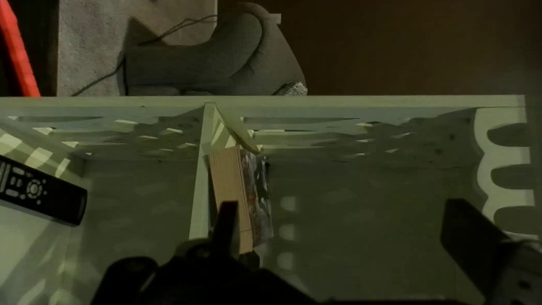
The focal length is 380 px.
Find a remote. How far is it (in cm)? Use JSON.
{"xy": [15, 185], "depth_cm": 49.4}
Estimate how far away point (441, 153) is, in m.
0.494
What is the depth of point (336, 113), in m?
0.381
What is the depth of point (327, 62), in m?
2.511
